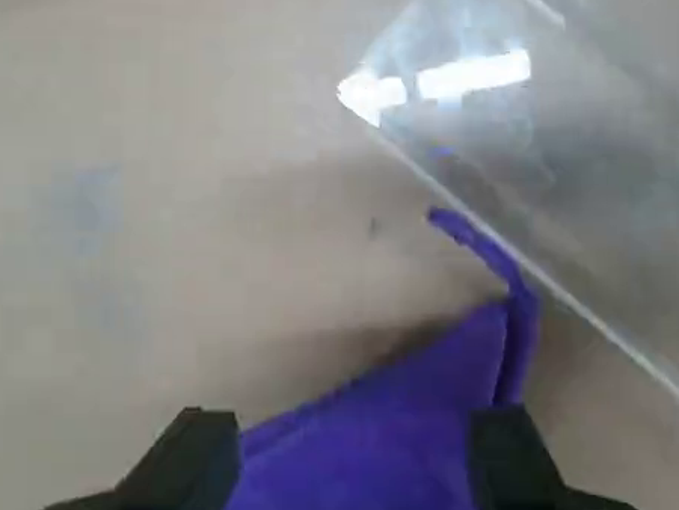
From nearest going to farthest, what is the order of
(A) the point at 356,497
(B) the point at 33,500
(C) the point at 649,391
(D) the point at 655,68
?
(D) the point at 655,68, (C) the point at 649,391, (A) the point at 356,497, (B) the point at 33,500

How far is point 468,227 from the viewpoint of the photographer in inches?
8.93

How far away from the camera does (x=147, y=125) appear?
0.245 metres

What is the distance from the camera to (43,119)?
0.254 m

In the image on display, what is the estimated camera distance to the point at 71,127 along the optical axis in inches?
9.92

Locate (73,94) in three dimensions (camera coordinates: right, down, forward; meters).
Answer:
(-0.109, -0.066, 0.249)

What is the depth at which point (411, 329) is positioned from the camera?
241mm

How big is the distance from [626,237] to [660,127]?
1.68 inches

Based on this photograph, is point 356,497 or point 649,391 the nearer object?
point 649,391

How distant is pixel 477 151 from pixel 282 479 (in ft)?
0.531

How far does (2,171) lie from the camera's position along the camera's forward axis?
0.863 ft

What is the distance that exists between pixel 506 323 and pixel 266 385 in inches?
4.20

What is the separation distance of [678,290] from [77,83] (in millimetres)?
255

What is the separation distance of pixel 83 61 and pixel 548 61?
0.605ft

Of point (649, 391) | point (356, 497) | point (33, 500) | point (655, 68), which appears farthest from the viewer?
point (33, 500)

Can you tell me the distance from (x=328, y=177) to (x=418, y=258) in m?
0.049

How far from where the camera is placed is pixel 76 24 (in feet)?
0.793

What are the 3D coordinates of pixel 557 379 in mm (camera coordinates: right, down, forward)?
(89, 51, 233)

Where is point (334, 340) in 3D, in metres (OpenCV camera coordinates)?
(-0.002, 0.036, 0.249)

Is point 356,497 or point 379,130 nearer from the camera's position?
point 379,130

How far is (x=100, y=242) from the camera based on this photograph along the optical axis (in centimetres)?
26.1

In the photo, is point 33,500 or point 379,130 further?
point 33,500

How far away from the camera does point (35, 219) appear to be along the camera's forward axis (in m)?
0.265
